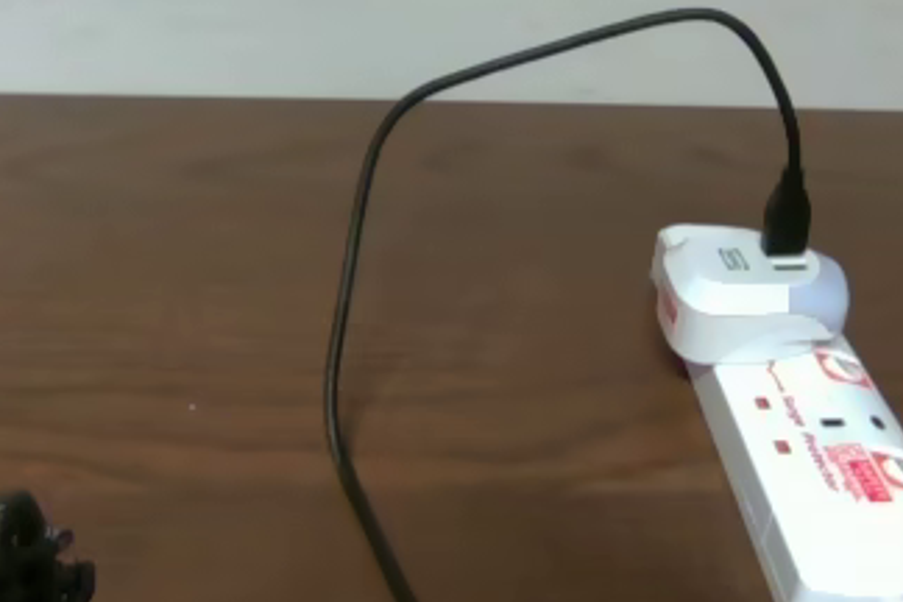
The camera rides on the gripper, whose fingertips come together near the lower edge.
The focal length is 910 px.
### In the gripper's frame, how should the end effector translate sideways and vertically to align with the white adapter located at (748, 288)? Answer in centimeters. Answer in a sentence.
Move the gripper 9.5cm to the right and 8.6cm down.

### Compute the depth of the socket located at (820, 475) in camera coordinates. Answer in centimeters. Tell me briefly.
About 29.9cm.

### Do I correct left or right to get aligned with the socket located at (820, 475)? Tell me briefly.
Right, no doubt.

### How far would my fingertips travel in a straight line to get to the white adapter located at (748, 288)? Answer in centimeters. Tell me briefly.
Estimated at 26.3cm.

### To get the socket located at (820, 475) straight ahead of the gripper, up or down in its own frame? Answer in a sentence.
In the gripper's own frame, the vertical direction toward the socket located at (820, 475) is down.

